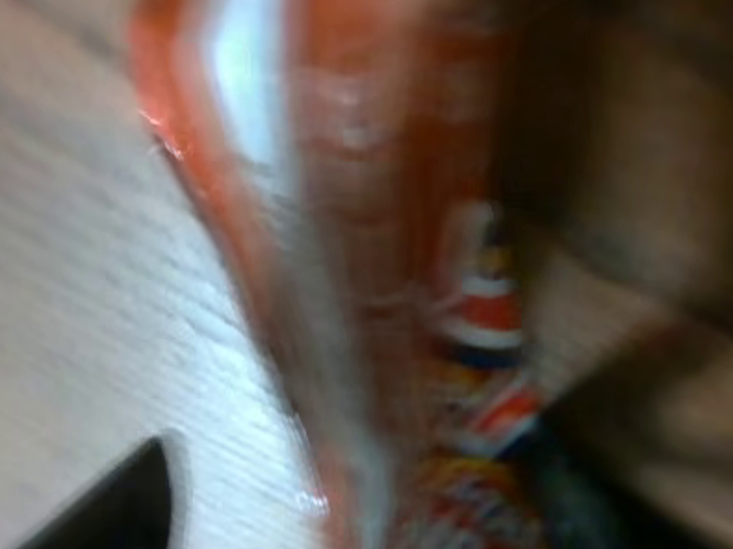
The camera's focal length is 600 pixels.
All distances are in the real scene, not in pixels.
how far between the point at (589, 134) and the point at (282, 132)
Reply in plain English.
36 mm or so.
Is the point at (485, 290) nearer than 39 mm to the camera or not?
No.
Is the point at (630, 128) at less than 200 mm from the camera?
Yes.
